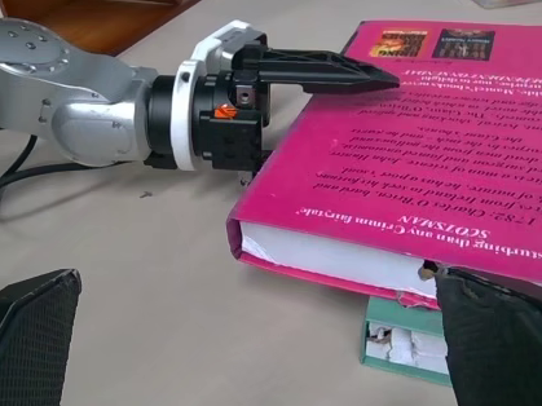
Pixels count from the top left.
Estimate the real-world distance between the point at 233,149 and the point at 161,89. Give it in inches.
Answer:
2.1
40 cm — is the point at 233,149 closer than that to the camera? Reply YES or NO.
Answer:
YES
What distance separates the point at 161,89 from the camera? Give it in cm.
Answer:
28.9
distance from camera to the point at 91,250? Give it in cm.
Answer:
29.6
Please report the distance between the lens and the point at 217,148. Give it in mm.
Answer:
287
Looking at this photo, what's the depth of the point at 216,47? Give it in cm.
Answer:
31.9
